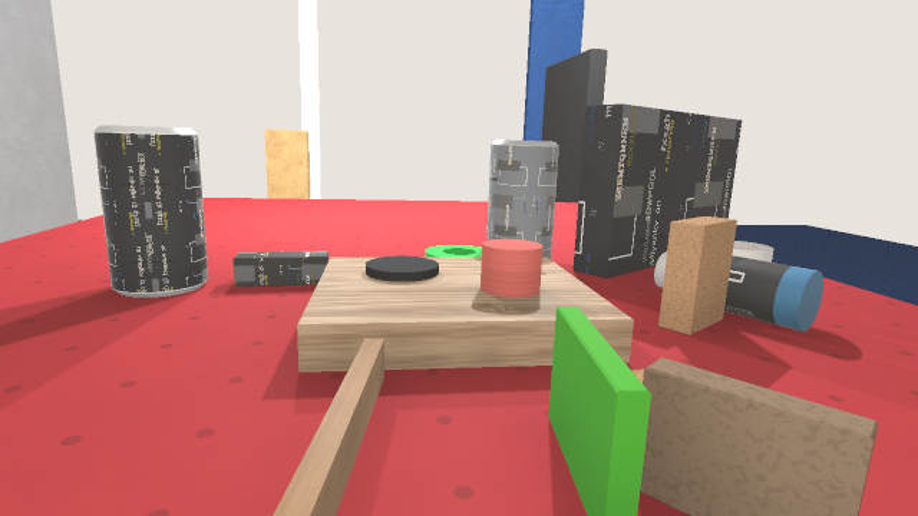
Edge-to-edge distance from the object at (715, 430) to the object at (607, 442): 1.0 cm
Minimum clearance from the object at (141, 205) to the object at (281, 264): 2.1 cm
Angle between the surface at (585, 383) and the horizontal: 90°
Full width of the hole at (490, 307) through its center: 2.2 cm
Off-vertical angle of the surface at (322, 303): 90°
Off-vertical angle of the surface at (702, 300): 0°
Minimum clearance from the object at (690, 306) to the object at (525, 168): 15.6 cm
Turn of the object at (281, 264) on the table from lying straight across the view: 13°
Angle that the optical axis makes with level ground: 12°
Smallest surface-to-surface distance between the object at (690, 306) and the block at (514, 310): 4.8 cm
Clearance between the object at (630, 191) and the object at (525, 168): 2.5 cm
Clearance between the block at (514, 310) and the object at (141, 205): 9.7 cm
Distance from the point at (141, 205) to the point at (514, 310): 27.1 cm
